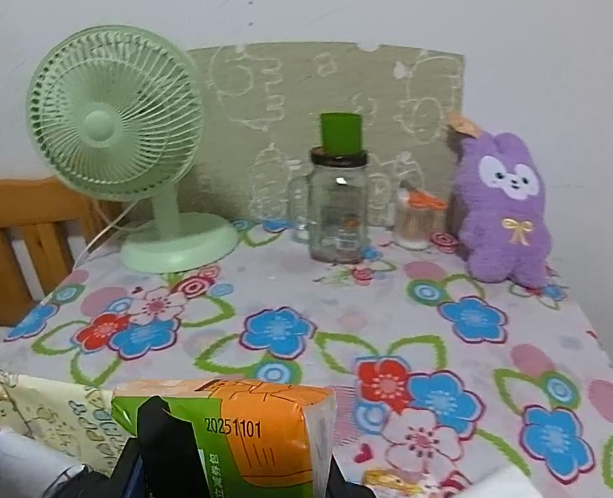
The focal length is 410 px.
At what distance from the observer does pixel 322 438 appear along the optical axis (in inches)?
3.38

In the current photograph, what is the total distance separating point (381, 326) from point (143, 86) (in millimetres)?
343

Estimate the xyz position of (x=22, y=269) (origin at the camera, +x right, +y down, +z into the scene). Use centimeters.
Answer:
(-61.3, 1.5, 75.4)

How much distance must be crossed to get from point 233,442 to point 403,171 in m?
0.58

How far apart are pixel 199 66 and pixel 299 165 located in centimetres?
21.6

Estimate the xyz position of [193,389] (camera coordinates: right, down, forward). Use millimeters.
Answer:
(-28, 35, 97)

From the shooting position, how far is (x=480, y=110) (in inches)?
22.08

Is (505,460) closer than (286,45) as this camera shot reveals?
Yes

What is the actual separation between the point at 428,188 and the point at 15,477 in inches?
24.55

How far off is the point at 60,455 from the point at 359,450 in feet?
0.72

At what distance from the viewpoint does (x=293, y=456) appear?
0.257 ft

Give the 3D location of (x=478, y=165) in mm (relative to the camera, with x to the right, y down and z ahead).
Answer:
(235, -122, 524)

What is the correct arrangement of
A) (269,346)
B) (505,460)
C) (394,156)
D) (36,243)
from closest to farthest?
(505,460), (269,346), (394,156), (36,243)

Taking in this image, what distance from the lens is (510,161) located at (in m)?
0.52

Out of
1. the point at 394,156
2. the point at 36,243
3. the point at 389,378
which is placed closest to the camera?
the point at 389,378

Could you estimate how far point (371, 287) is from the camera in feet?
1.58

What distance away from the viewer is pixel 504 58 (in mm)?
520

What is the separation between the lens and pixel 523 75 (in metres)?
0.53

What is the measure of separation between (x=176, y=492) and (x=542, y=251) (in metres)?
0.54

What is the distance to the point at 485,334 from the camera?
40.6 cm

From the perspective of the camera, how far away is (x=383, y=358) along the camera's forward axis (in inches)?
14.56

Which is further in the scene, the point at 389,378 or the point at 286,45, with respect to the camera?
the point at 286,45

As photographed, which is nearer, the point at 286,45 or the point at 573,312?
the point at 573,312
